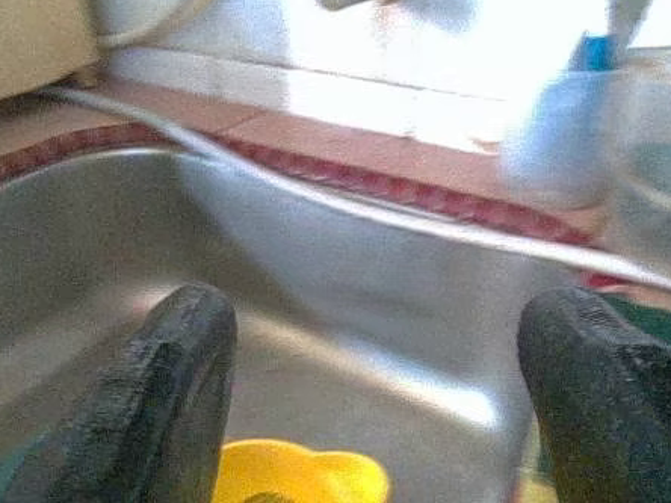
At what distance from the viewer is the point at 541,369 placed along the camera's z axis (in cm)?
9.2

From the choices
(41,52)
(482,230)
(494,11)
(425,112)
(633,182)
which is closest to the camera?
(633,182)

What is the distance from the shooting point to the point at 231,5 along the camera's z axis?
0.479m

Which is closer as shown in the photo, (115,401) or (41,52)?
(115,401)

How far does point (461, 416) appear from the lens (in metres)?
0.383

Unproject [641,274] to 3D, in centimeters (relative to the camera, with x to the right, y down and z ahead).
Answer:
(13.9, 1.1, 27.5)

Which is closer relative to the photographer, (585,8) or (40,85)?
(585,8)

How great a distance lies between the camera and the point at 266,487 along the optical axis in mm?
320

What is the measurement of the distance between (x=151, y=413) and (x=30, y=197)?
0.428 metres

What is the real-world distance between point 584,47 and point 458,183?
11.1 cm

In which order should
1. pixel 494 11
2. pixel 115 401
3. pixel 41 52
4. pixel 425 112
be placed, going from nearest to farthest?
pixel 115 401, pixel 494 11, pixel 425 112, pixel 41 52

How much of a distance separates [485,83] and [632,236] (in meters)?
0.161

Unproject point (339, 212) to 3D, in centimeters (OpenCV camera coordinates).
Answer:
(0.3, -2.4, 38.4)

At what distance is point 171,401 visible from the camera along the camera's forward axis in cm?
6.7

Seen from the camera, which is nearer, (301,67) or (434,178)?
(434,178)

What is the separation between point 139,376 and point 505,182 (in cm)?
32.1

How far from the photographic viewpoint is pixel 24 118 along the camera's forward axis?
0.493 m

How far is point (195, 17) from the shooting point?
1.655 ft

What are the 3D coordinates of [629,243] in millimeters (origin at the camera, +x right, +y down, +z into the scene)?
(136, -3, 281)

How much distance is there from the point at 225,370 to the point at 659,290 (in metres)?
0.240

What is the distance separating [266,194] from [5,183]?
18.1cm

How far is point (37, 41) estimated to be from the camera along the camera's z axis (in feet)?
1.614

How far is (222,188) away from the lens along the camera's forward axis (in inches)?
17.52
